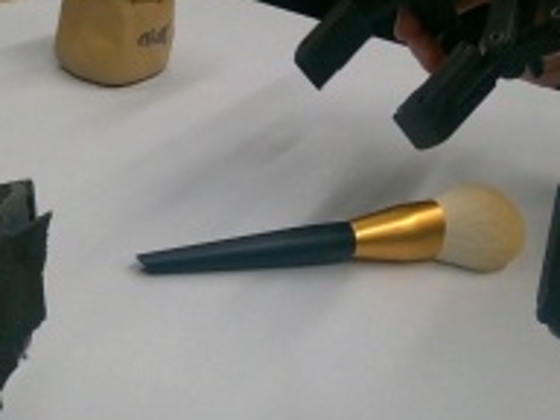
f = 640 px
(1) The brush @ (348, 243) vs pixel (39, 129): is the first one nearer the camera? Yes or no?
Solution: Yes
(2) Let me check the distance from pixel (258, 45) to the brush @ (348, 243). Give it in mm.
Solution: 291 mm
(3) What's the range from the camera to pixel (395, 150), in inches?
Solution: 16.6 in
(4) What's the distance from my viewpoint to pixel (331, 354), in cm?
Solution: 25.7 cm
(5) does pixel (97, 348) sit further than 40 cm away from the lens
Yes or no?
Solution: No
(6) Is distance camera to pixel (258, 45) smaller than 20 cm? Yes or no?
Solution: No
